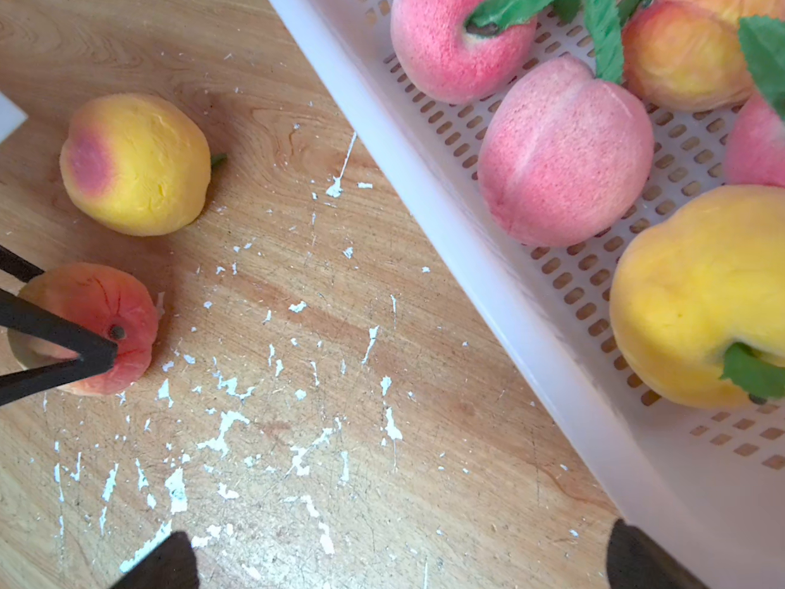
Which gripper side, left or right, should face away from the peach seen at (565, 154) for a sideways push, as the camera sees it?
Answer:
left
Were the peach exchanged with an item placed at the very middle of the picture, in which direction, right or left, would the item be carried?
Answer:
right
